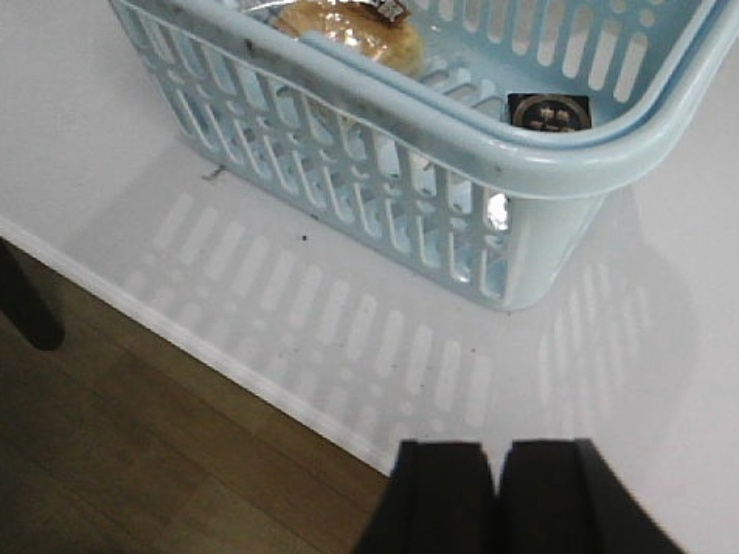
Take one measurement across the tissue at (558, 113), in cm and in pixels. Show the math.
Physical size ≈ 5.3 cm
Edge pixels: (508, 113), (590, 113)
Size in pixels = 590 - 508 = 82 px
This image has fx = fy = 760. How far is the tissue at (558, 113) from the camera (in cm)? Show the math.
Depth = focal length · physical size / size in pixels = 760 · 5.3 / 82 = 49.1 cm
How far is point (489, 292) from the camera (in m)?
0.427
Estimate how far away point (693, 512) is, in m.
0.402
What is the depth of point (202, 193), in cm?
47.8
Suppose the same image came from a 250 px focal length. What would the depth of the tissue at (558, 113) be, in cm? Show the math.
Depth = focal length · physical size / size in pixels = 250 · 5.3 / 82 = 16.2 cm
